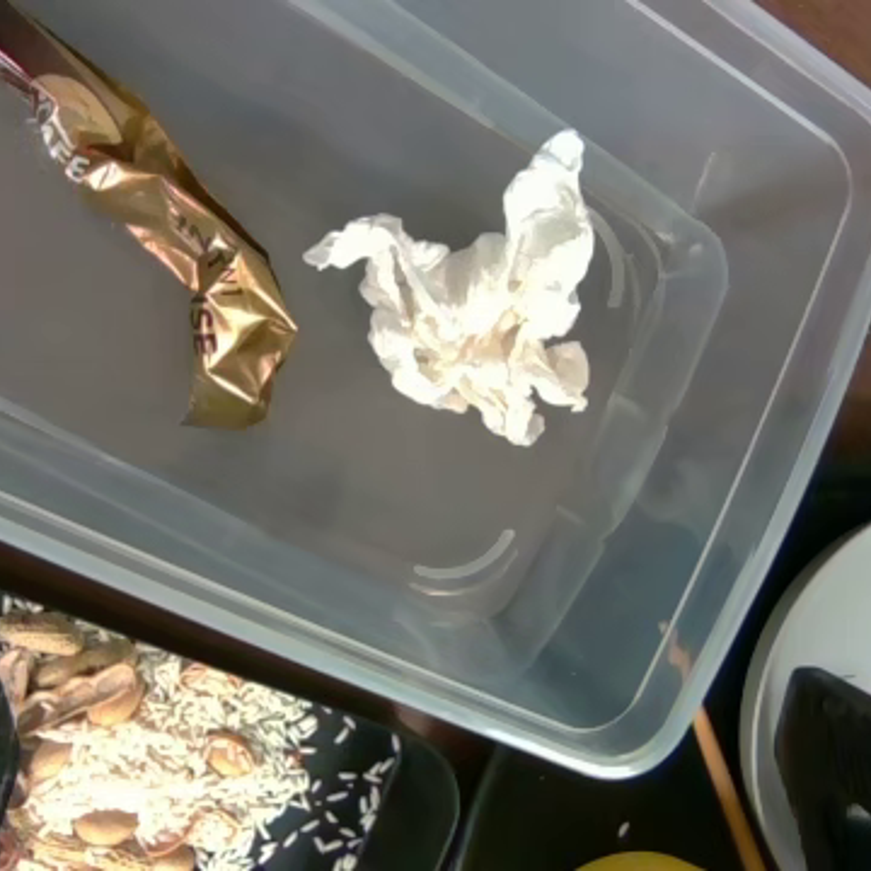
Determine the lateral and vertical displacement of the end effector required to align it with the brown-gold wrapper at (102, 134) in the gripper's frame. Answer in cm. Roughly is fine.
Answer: 9cm left and 5cm up
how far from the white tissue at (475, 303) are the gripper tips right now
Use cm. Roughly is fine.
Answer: 16cm
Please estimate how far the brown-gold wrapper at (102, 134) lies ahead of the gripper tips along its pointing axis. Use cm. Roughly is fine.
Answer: 17cm
